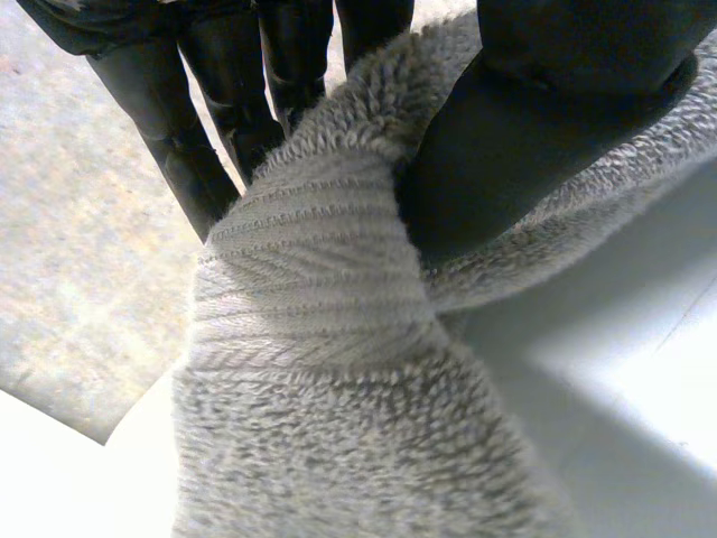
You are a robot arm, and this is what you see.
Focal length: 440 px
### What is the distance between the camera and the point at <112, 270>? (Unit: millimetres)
592 mm

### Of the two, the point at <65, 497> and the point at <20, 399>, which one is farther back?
The point at <20, 399>

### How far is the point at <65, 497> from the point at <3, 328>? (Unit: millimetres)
229 mm

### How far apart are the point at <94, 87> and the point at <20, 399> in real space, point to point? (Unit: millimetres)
421 mm

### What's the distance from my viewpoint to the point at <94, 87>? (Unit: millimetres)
537 mm

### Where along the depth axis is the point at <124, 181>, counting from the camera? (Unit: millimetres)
573 mm

